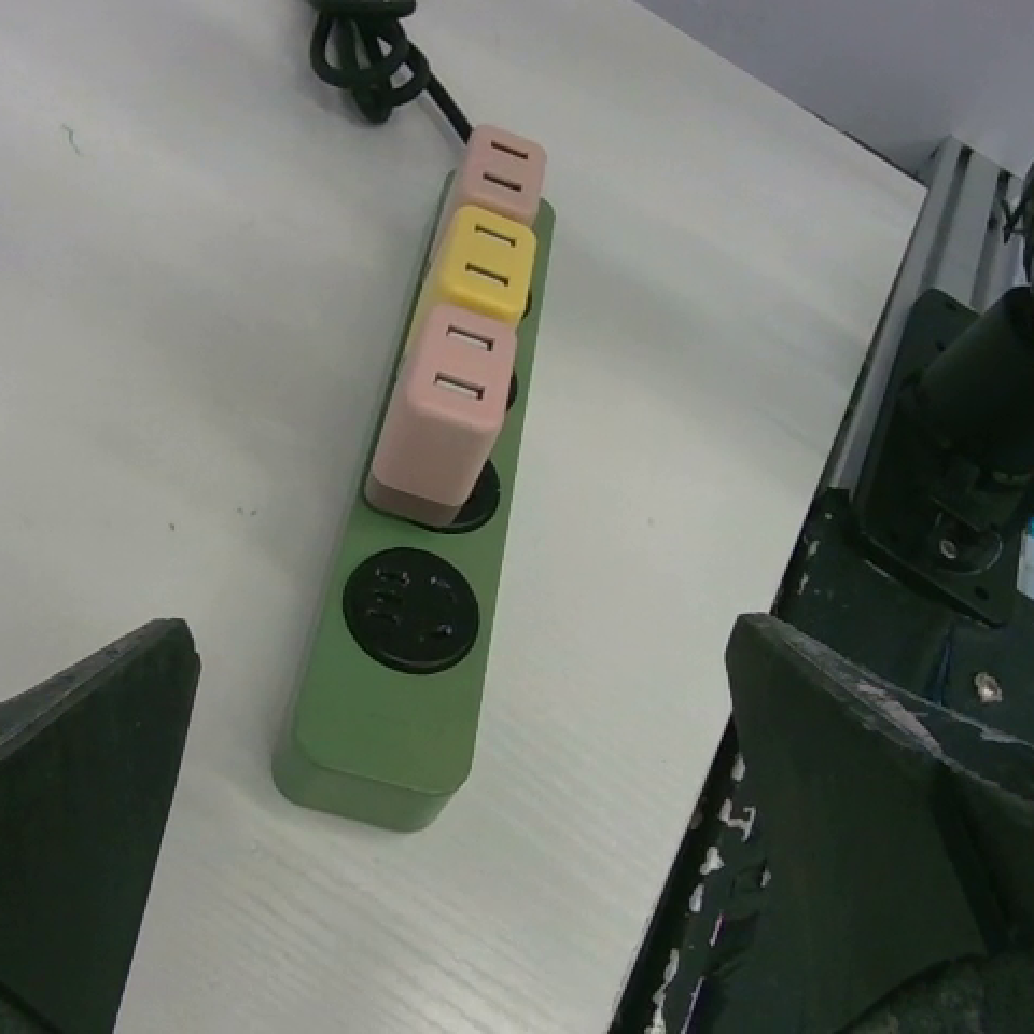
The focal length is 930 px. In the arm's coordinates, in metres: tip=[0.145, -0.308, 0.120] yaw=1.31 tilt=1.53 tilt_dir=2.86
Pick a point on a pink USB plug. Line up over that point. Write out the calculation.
Pink USB plug: pixel (442, 421)
Spot straight below the gripper: (332, 847)
Offset right in the picture ≈ 0.007 m
Offset up in the picture ≈ 0.079 m
Picture right, in the arm's axes = (cos(yaw), sin(yaw)) = (cos(1.31), sin(1.31)) = (0.258, 0.966)
Picture up, in the arm's axes = (-sin(yaw), cos(yaw)) = (-0.966, 0.258)
Move = offset right × picture right + offset up × picture up = 0.007 × (0.258, 0.966) + 0.079 × (-0.966, 0.258) = (-0.075, 0.027) m
Target = tip + move = (0.145, -0.308) + (-0.075, 0.027) = (0.070, -0.281) m
Distance to move = √((-0.075)² + 0.027²) = 0.080 m
Lined up before moving (within 0.02 m)? 0.080 ≥ 0.02, so no
